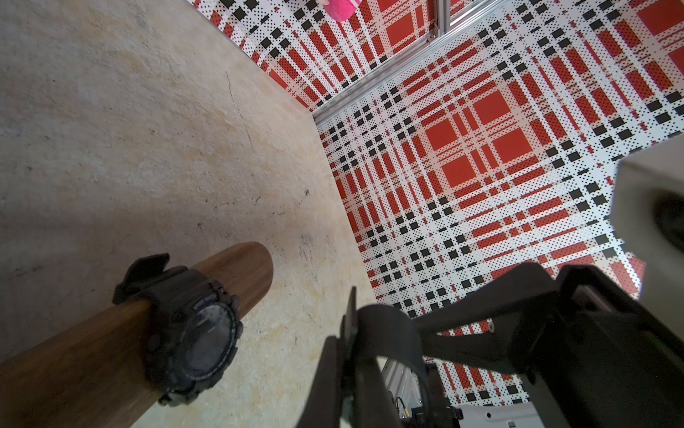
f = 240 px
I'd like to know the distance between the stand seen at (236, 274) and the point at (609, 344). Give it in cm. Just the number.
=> 20.9
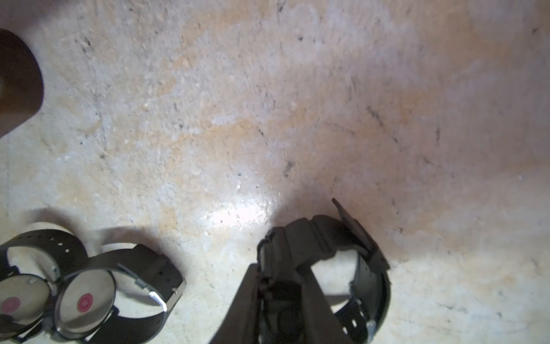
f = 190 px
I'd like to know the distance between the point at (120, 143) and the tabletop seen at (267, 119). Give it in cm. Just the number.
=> 9.7
